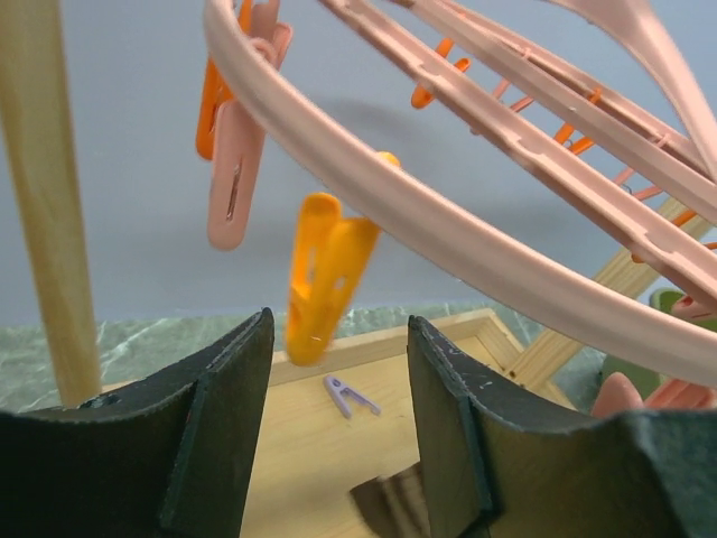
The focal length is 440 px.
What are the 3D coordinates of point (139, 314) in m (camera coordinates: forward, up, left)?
(0.547, -0.053, 0.273)

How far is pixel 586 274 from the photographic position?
86.5cm

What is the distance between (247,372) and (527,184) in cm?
60.9

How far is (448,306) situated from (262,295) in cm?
32.2

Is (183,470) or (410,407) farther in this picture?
(410,407)

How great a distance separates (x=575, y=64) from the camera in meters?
0.516

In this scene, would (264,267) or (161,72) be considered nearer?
(161,72)

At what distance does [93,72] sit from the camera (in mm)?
364

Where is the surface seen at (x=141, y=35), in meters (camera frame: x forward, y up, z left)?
(0.359, 0.196, 0.178)

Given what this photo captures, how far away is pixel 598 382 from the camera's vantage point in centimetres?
71.4

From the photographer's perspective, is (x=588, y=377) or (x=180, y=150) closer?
(x=180, y=150)

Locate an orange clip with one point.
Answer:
(319,275)

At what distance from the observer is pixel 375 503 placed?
454 millimetres

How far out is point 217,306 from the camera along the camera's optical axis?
587mm

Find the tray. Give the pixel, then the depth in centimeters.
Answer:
[308,464], 46.4 centimeters

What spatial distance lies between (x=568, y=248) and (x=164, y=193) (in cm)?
66.6

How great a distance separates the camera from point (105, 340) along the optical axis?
0.506 meters

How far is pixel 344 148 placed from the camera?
0.129 meters

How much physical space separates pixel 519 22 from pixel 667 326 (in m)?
0.437
